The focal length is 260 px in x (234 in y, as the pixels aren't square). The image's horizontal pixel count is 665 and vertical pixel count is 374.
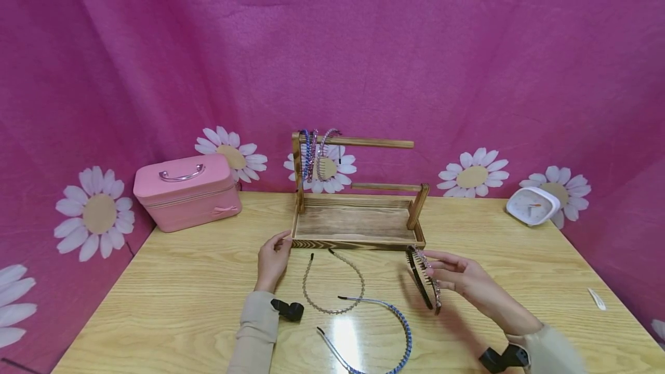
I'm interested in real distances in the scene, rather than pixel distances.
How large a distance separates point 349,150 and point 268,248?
1.028 feet

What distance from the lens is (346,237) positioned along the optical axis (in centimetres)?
61.7

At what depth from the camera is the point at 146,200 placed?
0.537 metres

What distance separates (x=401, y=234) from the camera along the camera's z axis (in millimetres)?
623

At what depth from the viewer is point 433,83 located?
0.520 m

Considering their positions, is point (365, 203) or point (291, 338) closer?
point (291, 338)

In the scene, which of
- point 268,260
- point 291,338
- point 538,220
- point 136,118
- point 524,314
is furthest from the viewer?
point 538,220

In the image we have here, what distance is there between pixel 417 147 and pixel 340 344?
1.600ft

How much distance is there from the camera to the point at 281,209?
68.7cm

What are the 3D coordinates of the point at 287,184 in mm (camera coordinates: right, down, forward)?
(-112, -8, 717)

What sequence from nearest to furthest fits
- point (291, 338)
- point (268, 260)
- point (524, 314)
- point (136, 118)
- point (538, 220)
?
point (524, 314) < point (291, 338) < point (268, 260) < point (136, 118) < point (538, 220)

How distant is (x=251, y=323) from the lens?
1.324ft

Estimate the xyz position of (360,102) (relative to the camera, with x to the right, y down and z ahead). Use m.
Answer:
(0.067, -0.200, 0.549)

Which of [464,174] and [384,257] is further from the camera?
[464,174]

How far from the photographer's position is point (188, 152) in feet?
2.137

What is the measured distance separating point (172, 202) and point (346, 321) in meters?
0.445

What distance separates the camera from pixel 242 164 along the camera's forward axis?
656 mm

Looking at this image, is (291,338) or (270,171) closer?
(291,338)

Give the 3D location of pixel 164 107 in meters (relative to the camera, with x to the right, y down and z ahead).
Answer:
(-0.358, -0.192, 0.567)

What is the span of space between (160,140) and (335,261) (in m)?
0.510

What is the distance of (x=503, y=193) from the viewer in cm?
71.8

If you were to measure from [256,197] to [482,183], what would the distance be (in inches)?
24.34

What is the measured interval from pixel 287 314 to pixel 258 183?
0.390m
